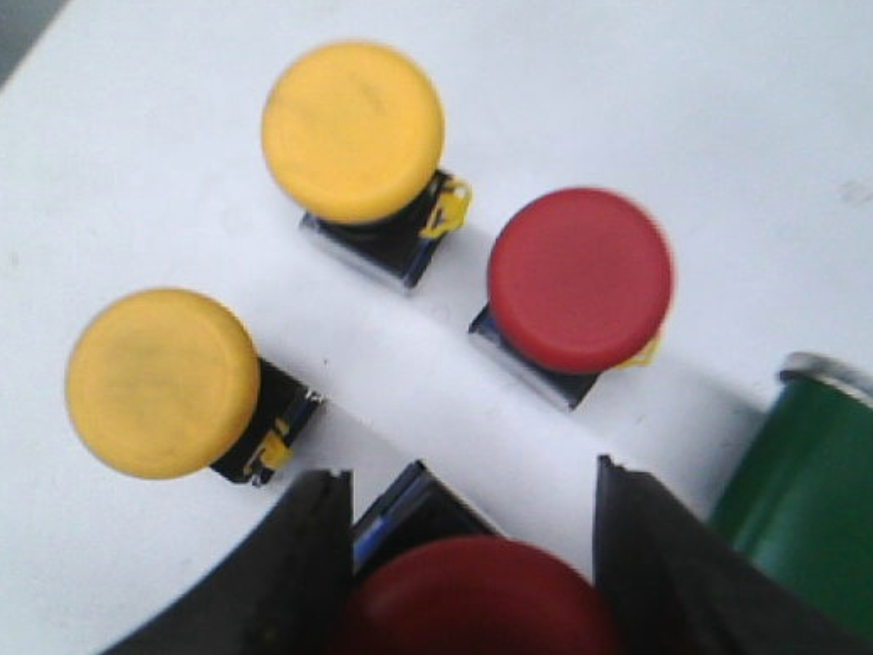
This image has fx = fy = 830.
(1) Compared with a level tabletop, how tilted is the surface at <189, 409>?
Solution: 3 degrees
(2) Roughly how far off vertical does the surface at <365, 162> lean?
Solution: 86 degrees
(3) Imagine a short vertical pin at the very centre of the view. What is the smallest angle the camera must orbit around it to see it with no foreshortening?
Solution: 80 degrees
